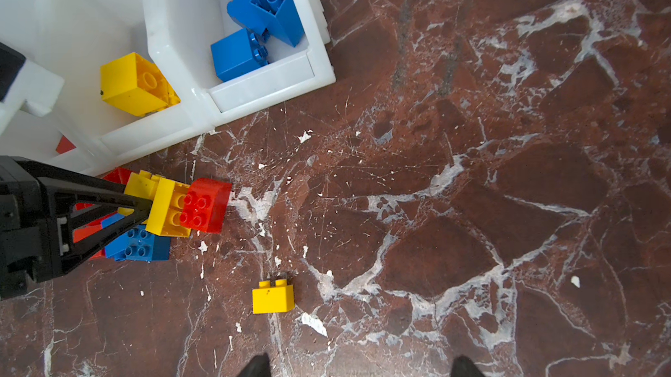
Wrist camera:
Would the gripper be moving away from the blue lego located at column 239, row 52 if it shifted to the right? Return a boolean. true
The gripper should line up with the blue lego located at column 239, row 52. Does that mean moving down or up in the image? up
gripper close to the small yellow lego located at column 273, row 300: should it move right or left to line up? left
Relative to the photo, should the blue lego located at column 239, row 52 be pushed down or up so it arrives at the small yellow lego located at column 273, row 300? down
